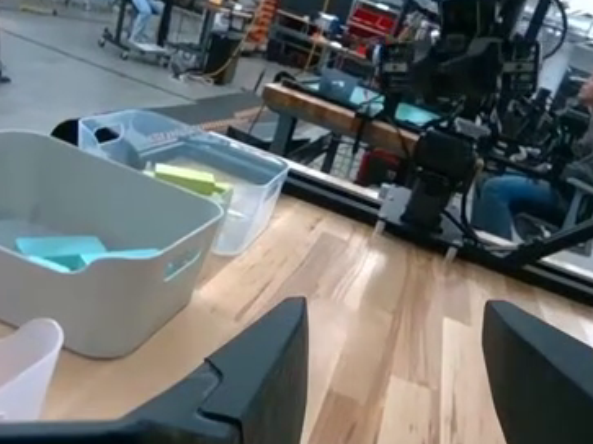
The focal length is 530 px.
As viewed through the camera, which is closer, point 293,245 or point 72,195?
point 72,195

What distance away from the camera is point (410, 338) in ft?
1.601

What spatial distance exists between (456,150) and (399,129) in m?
1.199

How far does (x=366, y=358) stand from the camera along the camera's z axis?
1.441 feet

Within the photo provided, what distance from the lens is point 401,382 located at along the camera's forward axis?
16.49 inches

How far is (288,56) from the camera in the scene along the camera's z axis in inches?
180.78

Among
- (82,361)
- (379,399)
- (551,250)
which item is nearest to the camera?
(82,361)

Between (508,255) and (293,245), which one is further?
(508,255)

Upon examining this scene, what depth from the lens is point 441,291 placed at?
0.610 m

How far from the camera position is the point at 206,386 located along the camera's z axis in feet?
0.233

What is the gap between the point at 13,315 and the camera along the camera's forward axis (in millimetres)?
354

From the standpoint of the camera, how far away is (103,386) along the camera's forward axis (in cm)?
33.3

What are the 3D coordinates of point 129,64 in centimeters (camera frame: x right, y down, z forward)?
(-159.0, -152.7, 539.6)

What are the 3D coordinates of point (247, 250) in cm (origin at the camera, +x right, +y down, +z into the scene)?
(-5.0, 3.0, 57.0)

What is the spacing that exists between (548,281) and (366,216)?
276 millimetres

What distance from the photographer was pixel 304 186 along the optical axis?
784 millimetres

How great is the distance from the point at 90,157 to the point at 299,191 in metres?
0.361

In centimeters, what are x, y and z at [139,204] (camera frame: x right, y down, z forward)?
(-12.9, -1.4, 46.1)

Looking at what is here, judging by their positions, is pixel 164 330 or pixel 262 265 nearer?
pixel 164 330

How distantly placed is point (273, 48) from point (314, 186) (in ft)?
13.346

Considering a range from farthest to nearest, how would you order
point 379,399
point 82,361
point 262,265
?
point 262,265 → point 379,399 → point 82,361

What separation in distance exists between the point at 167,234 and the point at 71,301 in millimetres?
132
